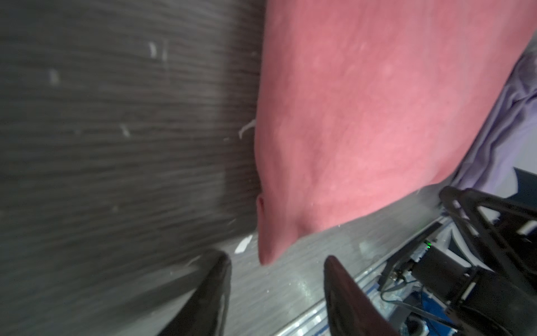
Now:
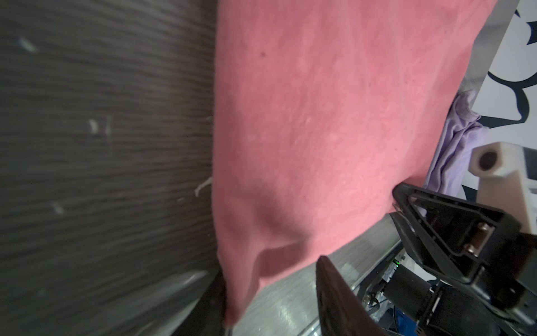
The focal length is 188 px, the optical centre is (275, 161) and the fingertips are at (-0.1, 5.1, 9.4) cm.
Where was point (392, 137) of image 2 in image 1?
[447, 85]
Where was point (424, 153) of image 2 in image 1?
[475, 120]
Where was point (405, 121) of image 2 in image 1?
[463, 70]
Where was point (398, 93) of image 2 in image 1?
[459, 30]
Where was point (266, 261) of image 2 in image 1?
[304, 211]
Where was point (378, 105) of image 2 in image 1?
[437, 42]
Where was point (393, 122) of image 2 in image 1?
[450, 67]
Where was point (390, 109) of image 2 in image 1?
[449, 50]
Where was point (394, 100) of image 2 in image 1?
[455, 39]
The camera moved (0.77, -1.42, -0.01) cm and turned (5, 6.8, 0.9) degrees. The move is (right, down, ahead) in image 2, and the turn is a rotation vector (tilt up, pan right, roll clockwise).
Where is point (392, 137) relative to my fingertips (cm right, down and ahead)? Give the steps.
In image 1: (447, 85)
Lens distortion: small, but non-square pixels can throw off triangulation
Estimated depth ≈ 10.5 cm
Right of the camera ≈ 6.6 cm
Down from the camera ≈ -1.2 cm
Offset = (right, down, depth) - fingertips = (6.6, -1.2, 10.5) - (-0.1, 5.1, 9.4) = (6.7, -6.3, 1.1) cm
Between the fingers? no
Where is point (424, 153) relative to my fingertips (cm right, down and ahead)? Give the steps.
In image 1: (475, 120)
Lens distortion: small, but non-square pixels can throw off triangulation
Estimated depth ≈ 18.2 cm
Right of the camera = (x - centre x) · depth / focal length = (424 - 275) · 18.2 / 188 = 14.4 cm
Down from the camera = (y - centre y) · depth / focal length = (153 - 161) · 18.2 / 188 = -0.8 cm
Offset = (right, down, depth) - fingertips = (14.4, -0.8, 18.2) - (-0.1, 5.1, 9.4) = (14.5, -5.9, 8.8) cm
Between the fingers? no
